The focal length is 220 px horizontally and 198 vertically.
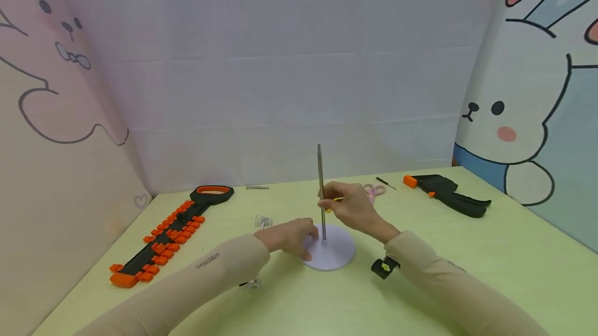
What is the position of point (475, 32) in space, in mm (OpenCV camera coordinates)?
(449, -385, 571)

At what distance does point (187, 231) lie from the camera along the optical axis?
1.766ft

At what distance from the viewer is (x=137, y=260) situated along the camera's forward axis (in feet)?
1.537

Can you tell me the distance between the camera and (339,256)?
1.467ft

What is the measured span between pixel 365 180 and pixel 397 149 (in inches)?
5.71

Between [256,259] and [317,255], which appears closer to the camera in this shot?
[256,259]

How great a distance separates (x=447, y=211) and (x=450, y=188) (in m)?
0.098

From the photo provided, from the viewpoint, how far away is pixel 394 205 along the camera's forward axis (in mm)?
568

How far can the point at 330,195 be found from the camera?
405 mm

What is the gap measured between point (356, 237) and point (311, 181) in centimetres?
27.0

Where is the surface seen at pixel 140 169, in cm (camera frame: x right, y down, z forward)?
(-47.8, 0.6, 66.6)

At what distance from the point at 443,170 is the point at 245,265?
2.222 ft

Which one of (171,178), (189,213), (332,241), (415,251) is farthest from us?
(171,178)

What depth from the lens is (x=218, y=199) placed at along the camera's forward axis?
662mm

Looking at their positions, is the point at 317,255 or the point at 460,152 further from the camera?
the point at 460,152

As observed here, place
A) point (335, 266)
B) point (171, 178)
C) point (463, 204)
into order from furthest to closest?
point (171, 178) → point (463, 204) → point (335, 266)

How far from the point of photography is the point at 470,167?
678 millimetres

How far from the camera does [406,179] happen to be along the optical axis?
25.26 inches

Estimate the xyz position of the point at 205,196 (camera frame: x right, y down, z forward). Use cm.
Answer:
(-28.5, 9.6, 66.5)

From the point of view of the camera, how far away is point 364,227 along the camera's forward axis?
1.155 feet

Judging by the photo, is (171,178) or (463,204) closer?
(463,204)

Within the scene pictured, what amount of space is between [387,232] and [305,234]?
0.144m

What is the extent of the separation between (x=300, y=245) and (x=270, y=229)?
0.221ft
